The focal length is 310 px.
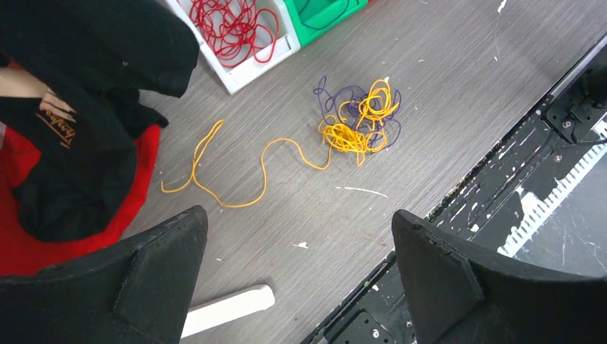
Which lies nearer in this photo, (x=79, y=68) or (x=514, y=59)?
(x=79, y=68)

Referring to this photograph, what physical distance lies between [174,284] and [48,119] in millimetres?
375

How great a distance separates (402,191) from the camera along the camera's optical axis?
0.468 meters

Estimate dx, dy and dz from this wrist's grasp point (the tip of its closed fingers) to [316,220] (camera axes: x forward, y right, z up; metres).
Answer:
(0.306, 0.022, -0.050)

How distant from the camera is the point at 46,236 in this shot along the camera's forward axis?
37.6cm

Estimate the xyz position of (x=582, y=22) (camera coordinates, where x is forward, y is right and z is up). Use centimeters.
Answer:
(50.7, 46.1, 25.0)

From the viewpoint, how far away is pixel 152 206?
43.9 centimetres

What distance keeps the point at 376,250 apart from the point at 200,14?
0.425 m

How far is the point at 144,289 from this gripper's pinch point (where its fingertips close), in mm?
76

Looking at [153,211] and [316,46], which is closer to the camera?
[153,211]

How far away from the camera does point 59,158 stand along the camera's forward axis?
14.72 inches

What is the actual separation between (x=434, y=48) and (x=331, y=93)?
18.2cm

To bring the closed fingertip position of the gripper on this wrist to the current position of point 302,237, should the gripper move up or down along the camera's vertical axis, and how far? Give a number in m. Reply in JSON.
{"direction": "down", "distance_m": 0.075}

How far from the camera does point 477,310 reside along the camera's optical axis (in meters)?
0.075

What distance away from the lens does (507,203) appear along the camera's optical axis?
0.475 meters

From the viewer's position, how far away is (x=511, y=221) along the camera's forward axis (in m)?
0.474

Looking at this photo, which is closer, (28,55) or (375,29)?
(28,55)

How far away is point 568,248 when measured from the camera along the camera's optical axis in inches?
18.85

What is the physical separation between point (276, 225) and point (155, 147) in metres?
0.203

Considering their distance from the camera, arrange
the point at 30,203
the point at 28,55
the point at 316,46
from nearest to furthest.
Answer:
1. the point at 28,55
2. the point at 30,203
3. the point at 316,46

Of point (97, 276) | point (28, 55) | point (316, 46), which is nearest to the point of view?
point (97, 276)

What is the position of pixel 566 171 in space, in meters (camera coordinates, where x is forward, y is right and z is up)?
(0.486, 0.419, 0.004)

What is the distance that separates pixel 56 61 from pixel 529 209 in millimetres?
602

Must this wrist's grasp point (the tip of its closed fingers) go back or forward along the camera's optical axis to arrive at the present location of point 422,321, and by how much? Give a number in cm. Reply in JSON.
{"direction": "back", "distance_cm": 4.0}

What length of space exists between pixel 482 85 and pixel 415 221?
467 mm

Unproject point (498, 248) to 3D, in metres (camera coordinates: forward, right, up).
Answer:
(0.471, 0.301, -0.114)

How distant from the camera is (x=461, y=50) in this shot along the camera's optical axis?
1.598 ft
